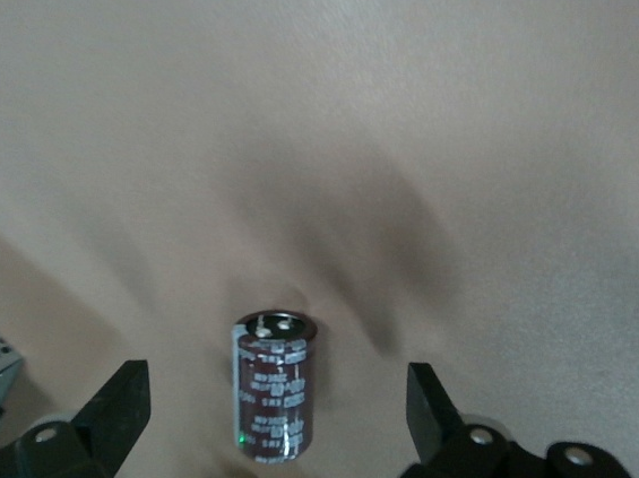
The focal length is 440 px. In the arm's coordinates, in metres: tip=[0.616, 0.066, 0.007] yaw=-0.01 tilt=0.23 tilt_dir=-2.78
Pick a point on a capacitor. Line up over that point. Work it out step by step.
Capacitor: pixel (273, 348)
Spot straight below the gripper: (278, 386)
Offset right in the image ≈ 0.003 m
Offset up in the image ≈ 0.022 m
Image right, in the arm's axes = (cos(yaw), sin(yaw)) = (cos(-0.01), sin(-0.01)) = (1.000, -0.010)
Image up, in the arm's axes = (-sin(yaw), cos(yaw)) = (0.010, 1.000)
Move = offset right · image right + offset up · image up = 0.003 · (1.000, -0.010) + 0.022 · (0.010, 1.000) = (0.003, 0.022) m
Goal = tip + move = (0.616, 0.066) + (0.003, 0.022) = (0.619, 0.088) m
Length of the move = √(0.003² + 0.022²) = 0.022 m
Lined up already (within 0.02 m)? 0.022 ≥ 0.02, so no
